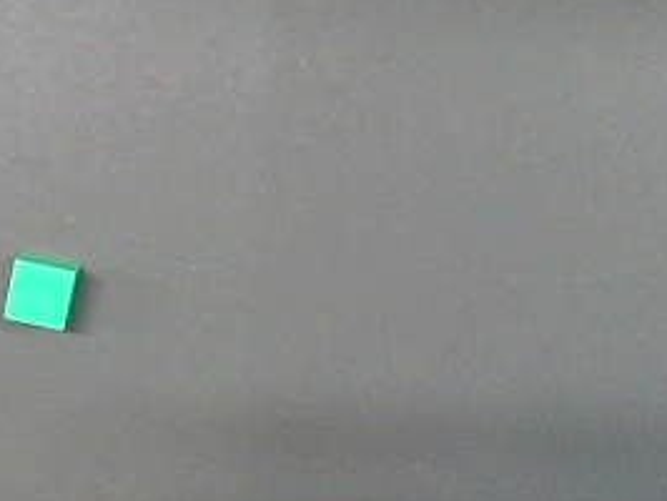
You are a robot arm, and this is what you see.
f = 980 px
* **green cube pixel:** <43, 296>
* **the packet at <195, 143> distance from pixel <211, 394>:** no packet in view
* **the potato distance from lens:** potato not found
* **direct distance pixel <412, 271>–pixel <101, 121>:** 21 cm
